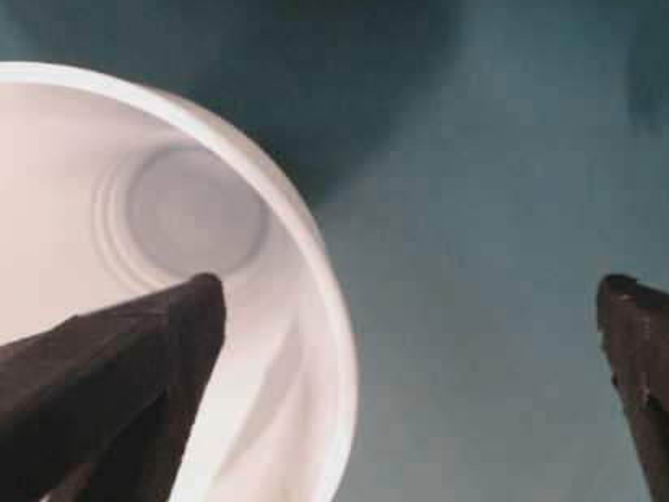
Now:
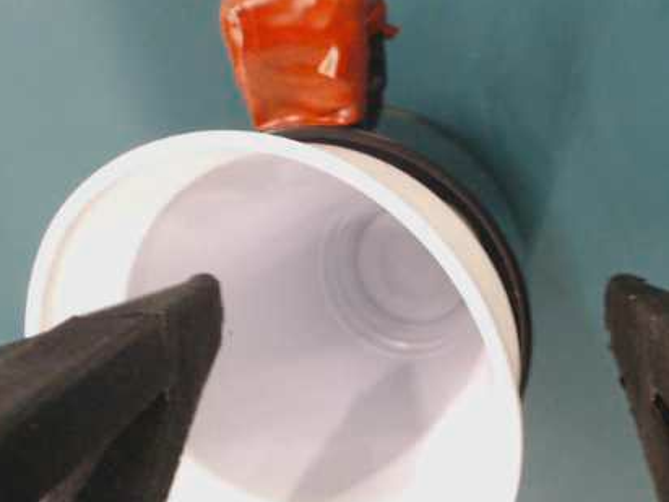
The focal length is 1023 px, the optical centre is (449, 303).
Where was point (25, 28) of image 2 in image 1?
out of view
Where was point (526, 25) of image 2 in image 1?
out of view
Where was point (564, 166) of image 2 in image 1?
out of view
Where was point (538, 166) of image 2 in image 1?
out of view
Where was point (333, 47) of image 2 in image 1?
out of view
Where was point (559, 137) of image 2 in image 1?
out of view
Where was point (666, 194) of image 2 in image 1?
out of view
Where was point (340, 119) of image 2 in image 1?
out of view
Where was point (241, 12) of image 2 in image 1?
out of view
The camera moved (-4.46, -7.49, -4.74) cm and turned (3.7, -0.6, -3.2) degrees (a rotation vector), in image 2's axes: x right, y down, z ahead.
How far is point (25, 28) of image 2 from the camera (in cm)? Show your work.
Same point in image 1: out of view, so can't triangulate
Depth ≈ 22.5 cm
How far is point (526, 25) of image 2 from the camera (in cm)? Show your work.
Same point in image 1: out of view, so can't triangulate
Depth ≈ 22.0 cm
